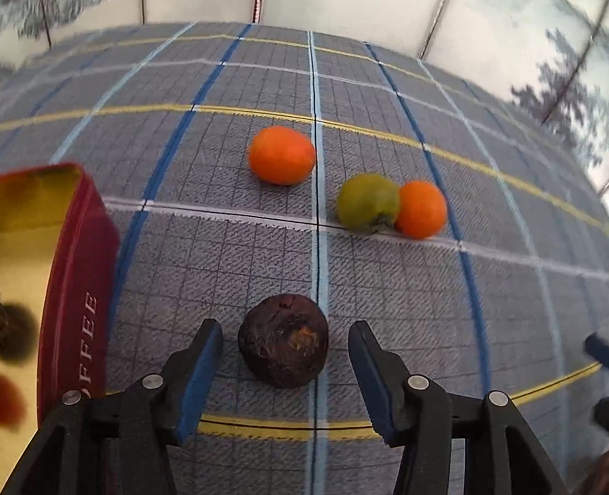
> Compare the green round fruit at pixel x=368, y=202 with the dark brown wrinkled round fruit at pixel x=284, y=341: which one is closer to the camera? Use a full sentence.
Between the green round fruit at pixel x=368, y=202 and the dark brown wrinkled round fruit at pixel x=284, y=341, the one closer to the camera is the dark brown wrinkled round fruit.
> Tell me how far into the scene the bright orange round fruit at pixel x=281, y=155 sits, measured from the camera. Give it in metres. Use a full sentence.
The bright orange round fruit at pixel x=281, y=155 sits 0.156 metres from the camera.
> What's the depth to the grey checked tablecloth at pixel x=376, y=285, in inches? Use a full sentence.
The grey checked tablecloth at pixel x=376, y=285 appears at a camera distance of 6.0 inches.
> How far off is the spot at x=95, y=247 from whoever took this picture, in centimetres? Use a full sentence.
From the viewpoint of this photo, the spot at x=95, y=247 is 10.4 centimetres away.
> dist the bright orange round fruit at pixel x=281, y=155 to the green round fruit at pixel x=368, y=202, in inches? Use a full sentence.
The bright orange round fruit at pixel x=281, y=155 and the green round fruit at pixel x=368, y=202 sit about 2.1 inches from each other.
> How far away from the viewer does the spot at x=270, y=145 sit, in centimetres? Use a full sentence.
The range from the camera to the spot at x=270, y=145 is 15.5 centimetres.
